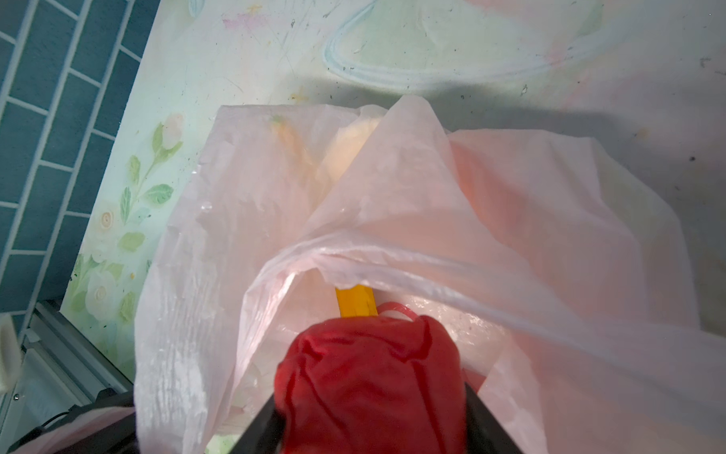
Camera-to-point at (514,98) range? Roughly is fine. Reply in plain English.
22 centimetres from the camera.
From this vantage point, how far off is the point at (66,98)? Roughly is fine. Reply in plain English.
Approximately 40 centimetres.
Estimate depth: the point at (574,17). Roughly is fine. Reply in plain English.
The depth is 22 centimetres.
